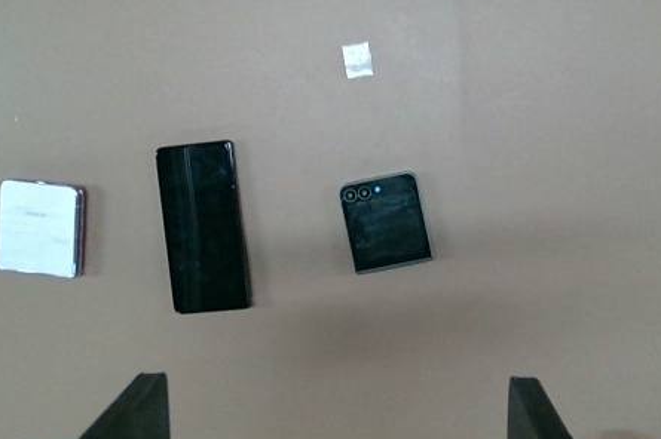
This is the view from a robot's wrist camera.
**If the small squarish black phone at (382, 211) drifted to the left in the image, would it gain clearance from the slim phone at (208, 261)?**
no

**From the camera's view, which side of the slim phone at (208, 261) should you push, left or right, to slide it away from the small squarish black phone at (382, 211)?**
right

